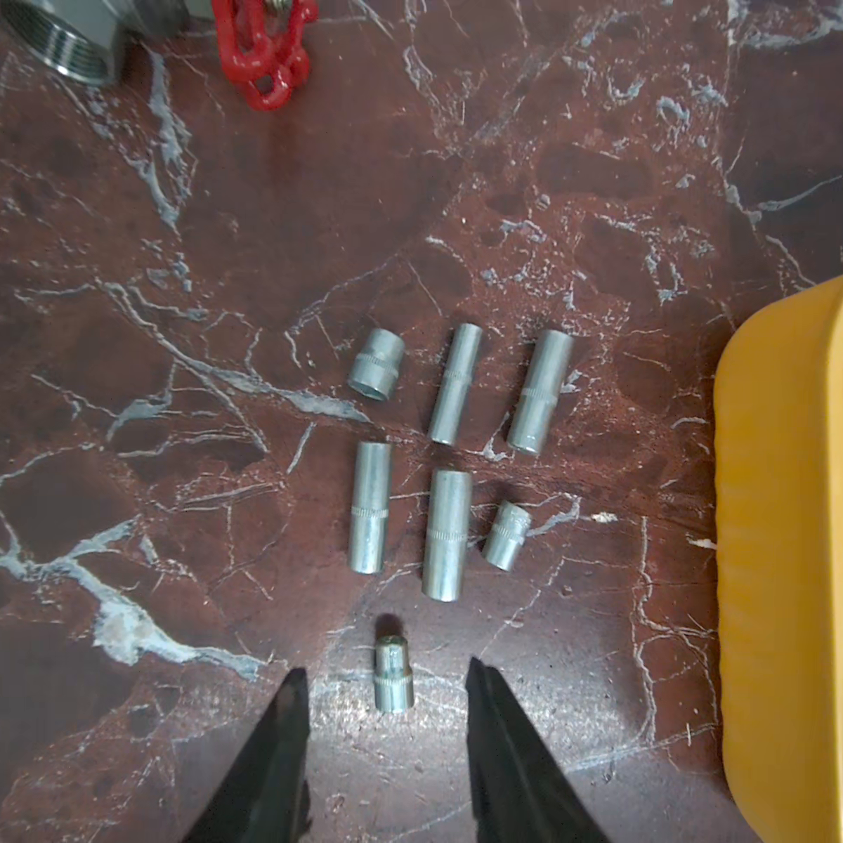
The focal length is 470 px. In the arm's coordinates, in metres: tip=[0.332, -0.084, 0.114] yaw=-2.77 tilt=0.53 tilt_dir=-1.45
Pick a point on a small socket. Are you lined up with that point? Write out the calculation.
Small socket: pixel (393, 676)
Where the gripper would land: (357, 569)
Gap right in the picture ≈ 0.015 m
Gap up in the picture ≈ -0.041 m
Picture right, in the arm's axes = (cos(yaw), sin(yaw)) = (cos(-2.77), sin(-2.77)) = (-0.932, -0.363)
Picture up, in the arm's axes = (-sin(yaw), cos(yaw)) = (0.363, -0.932)
Move = gap right × picture right + gap up × picture up = 0.015 × (-0.932, -0.363) + (-0.041) × (0.363, -0.932) = (-0.029, 0.033) m
Goal = tip + move = (0.332, -0.084) + (-0.029, 0.033) = (0.303, -0.051) m
Distance to move = √((-0.029)² + 0.033²) = 0.044 m
Lined up (within 0.02 m)? 0.044 ≥ 0.02, so no
